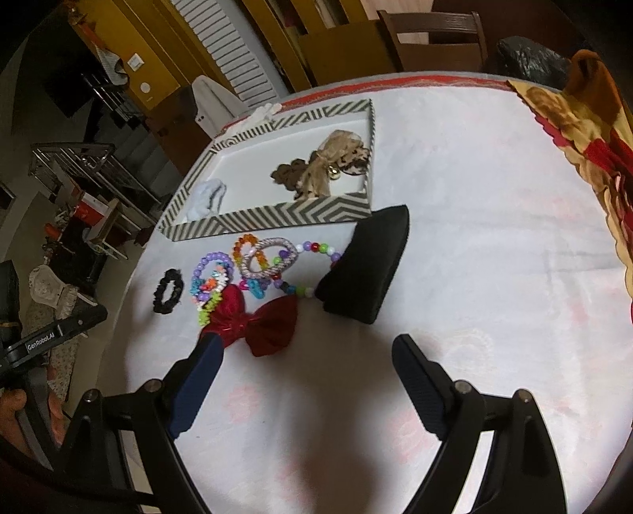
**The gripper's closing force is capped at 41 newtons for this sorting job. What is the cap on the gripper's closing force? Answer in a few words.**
41 newtons

**What's the depth to point x=461, y=97 (metres)?**
about 0.287 m

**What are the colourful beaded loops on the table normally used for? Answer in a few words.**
Wearing on the wrist

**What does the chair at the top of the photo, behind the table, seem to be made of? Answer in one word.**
Wood

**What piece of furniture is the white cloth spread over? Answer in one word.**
Table

**What's the depth of the spot seen at x=336, y=157 in this frame (metres)?**
about 0.252 m

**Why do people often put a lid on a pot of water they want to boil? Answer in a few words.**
To heat it faster

